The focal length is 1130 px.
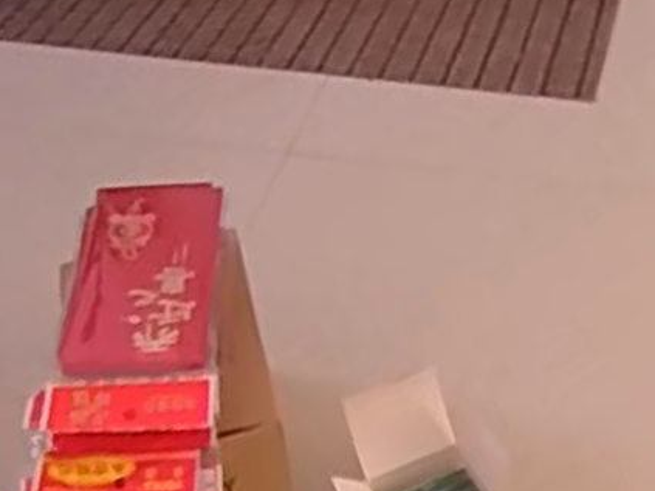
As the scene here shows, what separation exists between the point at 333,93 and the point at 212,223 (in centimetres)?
47.3

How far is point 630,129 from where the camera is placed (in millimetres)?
1161

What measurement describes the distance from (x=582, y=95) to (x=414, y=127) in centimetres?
18.9

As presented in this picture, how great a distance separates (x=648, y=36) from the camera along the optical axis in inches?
48.40

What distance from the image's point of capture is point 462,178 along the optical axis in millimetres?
1088

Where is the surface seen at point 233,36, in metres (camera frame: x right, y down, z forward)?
(-0.110, -0.243, 1.306)

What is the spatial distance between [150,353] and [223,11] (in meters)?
0.739

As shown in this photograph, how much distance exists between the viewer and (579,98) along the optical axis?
46.42 inches

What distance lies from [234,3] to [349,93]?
0.745 ft

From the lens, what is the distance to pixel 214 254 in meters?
0.755

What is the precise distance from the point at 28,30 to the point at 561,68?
2.109ft

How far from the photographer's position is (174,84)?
1.248 m

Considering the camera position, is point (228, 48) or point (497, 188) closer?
point (497, 188)

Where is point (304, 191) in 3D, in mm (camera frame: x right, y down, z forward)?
(-22, -52, 1084)

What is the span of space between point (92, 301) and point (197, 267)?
72mm

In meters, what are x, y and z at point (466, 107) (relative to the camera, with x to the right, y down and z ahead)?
(0.144, -0.143, 1.170)

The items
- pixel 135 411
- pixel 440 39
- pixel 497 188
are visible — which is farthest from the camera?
pixel 440 39

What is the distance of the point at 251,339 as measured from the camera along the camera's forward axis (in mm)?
750

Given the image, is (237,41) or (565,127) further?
(237,41)

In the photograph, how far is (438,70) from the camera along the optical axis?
1217mm

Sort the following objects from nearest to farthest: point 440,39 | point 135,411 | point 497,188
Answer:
point 135,411, point 497,188, point 440,39

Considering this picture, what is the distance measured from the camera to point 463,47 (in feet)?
4.093
